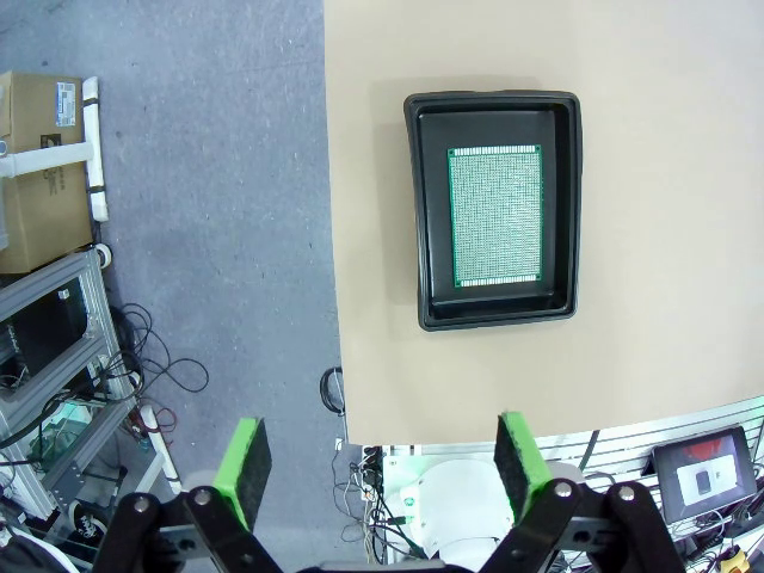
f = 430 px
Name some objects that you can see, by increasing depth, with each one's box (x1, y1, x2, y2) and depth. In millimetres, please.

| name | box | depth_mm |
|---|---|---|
| black plastic tray | [403, 91, 583, 331] | 325 |
| green perforated circuit board | [448, 146, 543, 288] | 345 |
| white round device | [399, 460, 513, 571] | 533 |
| aluminum frame cart | [0, 248, 135, 519] | 775 |
| cardboard box | [0, 72, 92, 273] | 994 |

